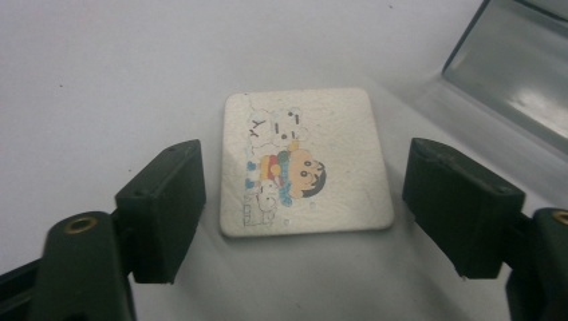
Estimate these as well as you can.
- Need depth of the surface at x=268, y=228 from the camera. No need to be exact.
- About 9 cm
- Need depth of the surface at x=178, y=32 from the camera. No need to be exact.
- About 14 cm
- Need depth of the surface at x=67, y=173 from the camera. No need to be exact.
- About 11 cm
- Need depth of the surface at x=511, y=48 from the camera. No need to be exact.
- About 13 cm
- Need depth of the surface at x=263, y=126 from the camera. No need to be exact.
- About 11 cm
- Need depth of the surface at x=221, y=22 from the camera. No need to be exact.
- About 14 cm
